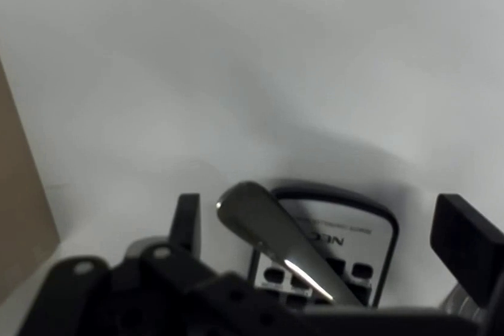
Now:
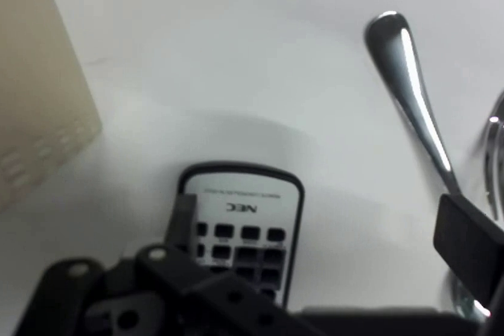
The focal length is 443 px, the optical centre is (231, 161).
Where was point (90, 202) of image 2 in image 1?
hidden
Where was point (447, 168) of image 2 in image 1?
hidden
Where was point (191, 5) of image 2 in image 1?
[144, 141]
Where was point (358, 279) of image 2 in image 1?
out of view
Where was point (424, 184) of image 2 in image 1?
out of view
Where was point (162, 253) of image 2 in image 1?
on the gripper
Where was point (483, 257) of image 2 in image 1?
on the gripper
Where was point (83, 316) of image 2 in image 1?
on the gripper
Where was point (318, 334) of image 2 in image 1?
on the gripper
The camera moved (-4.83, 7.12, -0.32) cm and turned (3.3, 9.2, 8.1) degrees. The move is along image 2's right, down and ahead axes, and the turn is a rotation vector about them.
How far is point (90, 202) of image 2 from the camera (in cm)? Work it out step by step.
Match in image 1: hidden, so can't triangulate
Depth by eye ≈ 18.8 cm
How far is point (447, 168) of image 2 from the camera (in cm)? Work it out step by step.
Match in image 1: hidden, so can't triangulate
Depth by eye ≈ 19.9 cm
